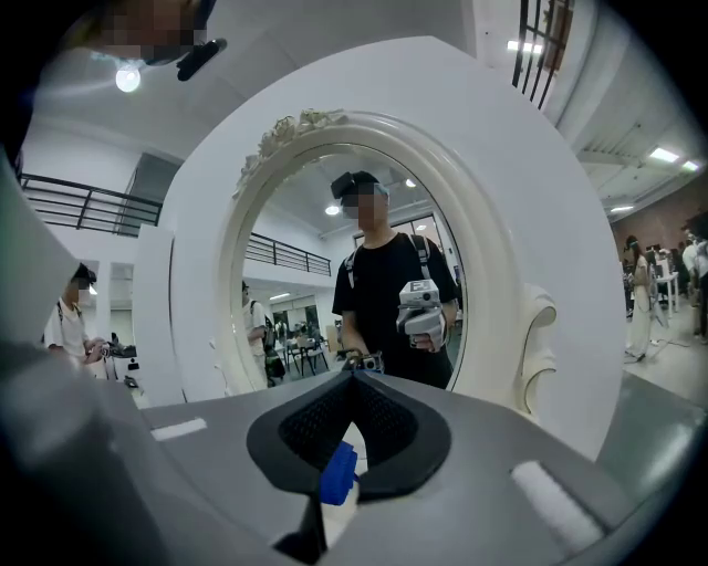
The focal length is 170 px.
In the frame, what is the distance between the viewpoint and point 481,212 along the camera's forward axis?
135mm

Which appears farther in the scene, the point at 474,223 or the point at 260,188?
the point at 260,188

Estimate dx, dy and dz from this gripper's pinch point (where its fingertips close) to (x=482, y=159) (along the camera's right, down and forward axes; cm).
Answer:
(16.1, -20.3, 3.5)

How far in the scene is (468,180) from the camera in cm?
14.0

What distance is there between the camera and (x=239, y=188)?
1.028ft

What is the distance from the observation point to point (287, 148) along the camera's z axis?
0.27 metres

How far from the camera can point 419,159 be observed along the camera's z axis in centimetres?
16.3

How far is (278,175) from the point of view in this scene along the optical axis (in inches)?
12.52

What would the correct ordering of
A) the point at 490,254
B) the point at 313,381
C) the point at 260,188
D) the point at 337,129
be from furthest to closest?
the point at 260,188 → the point at 337,129 → the point at 490,254 → the point at 313,381

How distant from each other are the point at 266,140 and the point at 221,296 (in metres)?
0.37

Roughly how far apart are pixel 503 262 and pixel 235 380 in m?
0.52

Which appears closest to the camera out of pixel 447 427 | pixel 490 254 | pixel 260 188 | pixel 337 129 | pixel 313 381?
pixel 447 427

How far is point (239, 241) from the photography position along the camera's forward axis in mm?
361

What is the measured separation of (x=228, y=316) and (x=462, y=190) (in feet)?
1.65

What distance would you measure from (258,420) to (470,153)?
0.958 ft

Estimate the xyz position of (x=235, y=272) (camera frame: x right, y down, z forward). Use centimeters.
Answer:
(-29.7, -3.3, 36.9)

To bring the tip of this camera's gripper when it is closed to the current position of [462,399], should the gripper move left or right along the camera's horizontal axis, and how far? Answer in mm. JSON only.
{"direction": "right", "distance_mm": 57}

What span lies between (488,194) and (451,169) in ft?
0.15

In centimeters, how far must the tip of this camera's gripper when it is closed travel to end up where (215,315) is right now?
41.3

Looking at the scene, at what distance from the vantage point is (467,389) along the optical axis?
0.475ft

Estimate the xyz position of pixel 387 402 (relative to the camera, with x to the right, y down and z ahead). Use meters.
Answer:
(0.017, 0.057, 0.070)

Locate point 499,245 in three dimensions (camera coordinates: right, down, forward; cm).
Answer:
(14.0, -3.8, 12.9)

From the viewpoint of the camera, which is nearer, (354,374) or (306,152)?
(354,374)

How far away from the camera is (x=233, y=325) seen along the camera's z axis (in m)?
0.35

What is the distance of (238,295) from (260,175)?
293mm

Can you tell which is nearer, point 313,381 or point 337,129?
point 313,381

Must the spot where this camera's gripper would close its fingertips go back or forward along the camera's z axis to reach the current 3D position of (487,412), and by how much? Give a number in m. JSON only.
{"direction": "back", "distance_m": 0.061}
